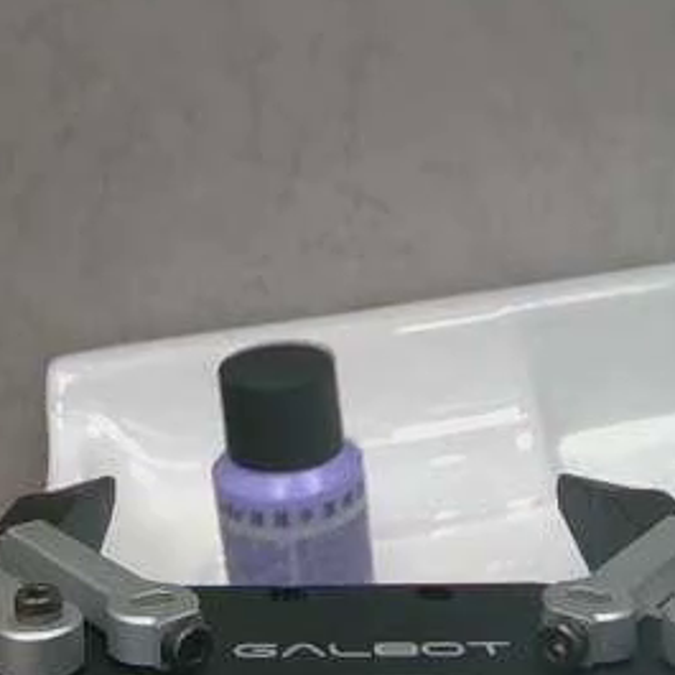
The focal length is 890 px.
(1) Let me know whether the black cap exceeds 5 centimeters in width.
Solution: Nope.
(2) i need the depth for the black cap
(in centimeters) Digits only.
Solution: 24.9
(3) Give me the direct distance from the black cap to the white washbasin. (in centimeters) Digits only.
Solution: 18.1
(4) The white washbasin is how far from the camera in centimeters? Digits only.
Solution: 38.9
